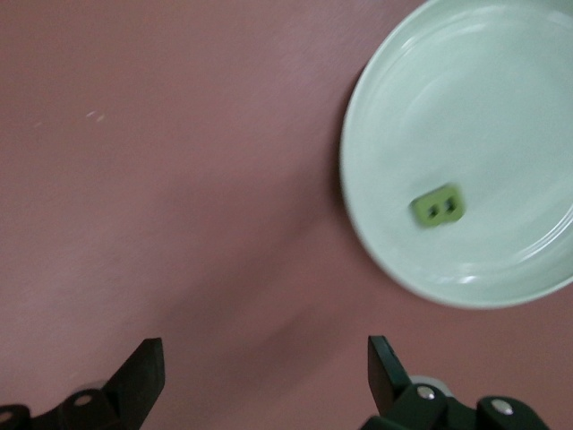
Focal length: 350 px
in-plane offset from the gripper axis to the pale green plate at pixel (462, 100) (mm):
right: 125 and up: 127
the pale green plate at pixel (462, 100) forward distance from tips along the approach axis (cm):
7.5
